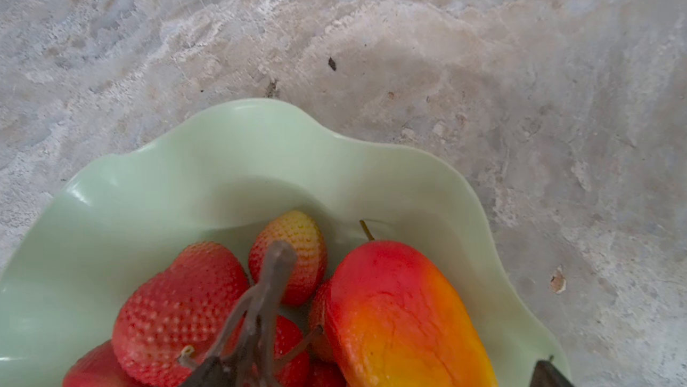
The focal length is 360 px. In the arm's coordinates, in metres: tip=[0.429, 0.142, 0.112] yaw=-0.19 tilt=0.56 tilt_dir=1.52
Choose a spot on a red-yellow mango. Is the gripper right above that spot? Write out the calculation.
Red-yellow mango: at (416, 348)
Going straight down, the gripper lands at: (381, 372)
Gap right in the picture ≈ 0.009 m
Gap up in the picture ≈ 0.006 m
Picture right, in the arm's axes = (cos(yaw), sin(yaw)) = (cos(-0.19), sin(-0.19)) = (0.982, -0.189)
Picture up, in the arm's axes = (-sin(yaw), cos(yaw)) = (0.189, 0.982)
Move = gap right × picture right + gap up × picture up = 0.009 × (0.982, -0.189) + 0.006 × (0.189, 0.982) = (0.010, 0.004) m
Goal = tip + move = (0.429, 0.142) + (0.010, 0.004) = (0.439, 0.146) m
Length of the move = √(0.010² + 0.004²) = 0.011 m
Lined up (within 0.02 m)? 0.011 < 0.02, so yes
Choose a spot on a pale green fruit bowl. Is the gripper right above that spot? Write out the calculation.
Pale green fruit bowl: at (155, 188)
Going straight down, the gripper lands at: (381, 372)
Gap right in the picture ≈ -0.098 m
Gap up in the picture ≈ 0.051 m
Picture right, in the arm's axes = (cos(yaw), sin(yaw)) = (cos(-0.19), sin(-0.19)) = (0.982, -0.189)
Picture up, in the arm's axes = (-sin(yaw), cos(yaw)) = (0.189, 0.982)
Move = gap right × picture right + gap up × picture up = -0.098 × (0.982, -0.189) + 0.051 × (0.189, 0.982) = (-0.087, 0.069) m
Goal = tip + move = (0.429, 0.142) + (-0.087, 0.069) = (0.342, 0.211) m
Length of the move = √((-0.087)² + 0.069²) = 0.111 m
Lined up (within 0.02 m)? 0.111 ≥ 0.02, so no
